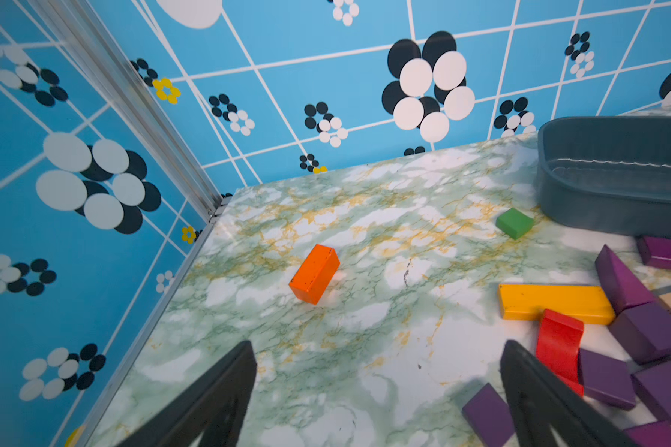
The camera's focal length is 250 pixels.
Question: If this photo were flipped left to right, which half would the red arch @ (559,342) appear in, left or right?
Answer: left

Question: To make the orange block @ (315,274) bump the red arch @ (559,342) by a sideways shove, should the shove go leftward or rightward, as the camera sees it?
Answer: rightward

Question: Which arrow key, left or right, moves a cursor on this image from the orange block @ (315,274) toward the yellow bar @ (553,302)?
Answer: right

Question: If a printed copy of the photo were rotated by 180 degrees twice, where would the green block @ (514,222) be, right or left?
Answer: right

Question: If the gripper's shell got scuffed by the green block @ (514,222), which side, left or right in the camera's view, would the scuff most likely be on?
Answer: right

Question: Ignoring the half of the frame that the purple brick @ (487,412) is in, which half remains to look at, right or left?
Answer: left

